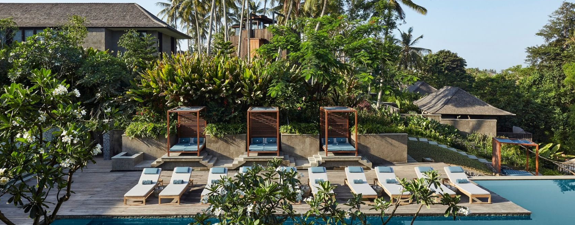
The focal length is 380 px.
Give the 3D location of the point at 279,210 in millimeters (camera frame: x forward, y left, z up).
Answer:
(8143, 166, -2098)

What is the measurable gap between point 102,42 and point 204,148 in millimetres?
12871

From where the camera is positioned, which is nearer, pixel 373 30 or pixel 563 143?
pixel 373 30

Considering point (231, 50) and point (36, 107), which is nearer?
point (36, 107)

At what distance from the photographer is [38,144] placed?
10.6ft

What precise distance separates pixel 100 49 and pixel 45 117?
70.6 ft

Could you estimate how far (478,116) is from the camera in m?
22.2

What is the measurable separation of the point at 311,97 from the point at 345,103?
1502 mm

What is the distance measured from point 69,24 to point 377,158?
17208 mm

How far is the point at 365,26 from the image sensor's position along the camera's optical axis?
1567cm

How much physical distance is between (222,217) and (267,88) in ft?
35.7

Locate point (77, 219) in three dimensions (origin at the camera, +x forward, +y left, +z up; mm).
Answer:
(8436, 4761, -2413)

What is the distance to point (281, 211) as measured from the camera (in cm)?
846

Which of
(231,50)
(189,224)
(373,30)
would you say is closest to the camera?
(189,224)

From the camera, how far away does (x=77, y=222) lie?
8329mm

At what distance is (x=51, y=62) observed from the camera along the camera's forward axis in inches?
596

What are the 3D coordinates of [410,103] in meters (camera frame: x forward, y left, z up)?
(23.58, -7.60, 0.54)

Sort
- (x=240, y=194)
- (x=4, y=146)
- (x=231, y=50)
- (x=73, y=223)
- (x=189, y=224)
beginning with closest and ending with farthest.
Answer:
(x=4, y=146), (x=189, y=224), (x=240, y=194), (x=73, y=223), (x=231, y=50)

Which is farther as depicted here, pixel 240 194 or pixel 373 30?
pixel 373 30

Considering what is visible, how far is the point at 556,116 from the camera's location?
85.1ft

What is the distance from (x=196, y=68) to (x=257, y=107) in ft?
10.1

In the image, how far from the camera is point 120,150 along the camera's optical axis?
48.3ft

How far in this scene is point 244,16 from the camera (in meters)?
47.1
